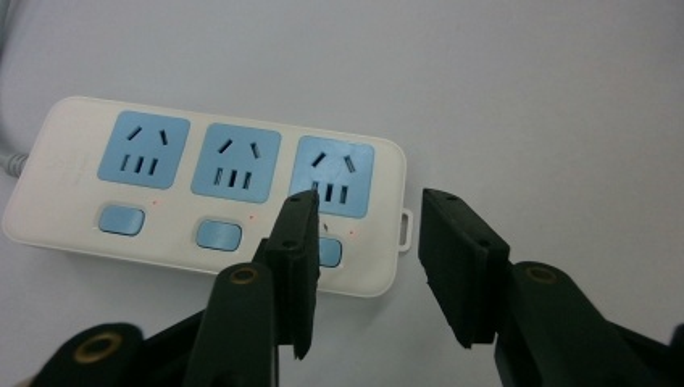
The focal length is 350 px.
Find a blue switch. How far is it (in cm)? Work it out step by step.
Position in the image: (121, 220)
Edges: (100, 215), (143, 224)
Apparent size = √((143 − 100)² + (224 − 215)²) = 44 px
True size ≈ 1.9 cm
Depth = focal length × true size / apparent size = 350 × 1.9 / 44 = 15.1 cm
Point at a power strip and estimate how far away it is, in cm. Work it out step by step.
Position in the image: (155, 186)
Edges: (26, 164), (401, 222)
Apparent size = √((401 − 26)² + (222 − 164)²) = 379 px
True size ≈ 16.6 cm
Depth = focal length × true size / apparent size = 350 × 16.6 / 379 = 15.3 cm
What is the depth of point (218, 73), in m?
0.203
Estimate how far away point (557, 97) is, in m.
0.204
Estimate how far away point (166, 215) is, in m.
0.147
